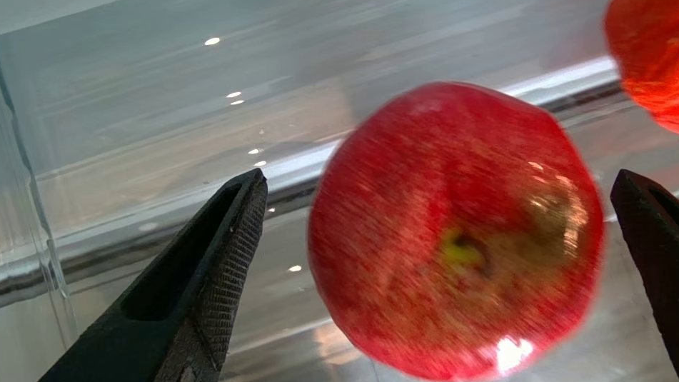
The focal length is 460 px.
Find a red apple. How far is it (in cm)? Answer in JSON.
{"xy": [454, 239], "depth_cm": 9.6}
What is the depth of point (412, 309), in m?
0.10
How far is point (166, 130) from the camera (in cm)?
19.0
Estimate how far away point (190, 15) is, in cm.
19.2
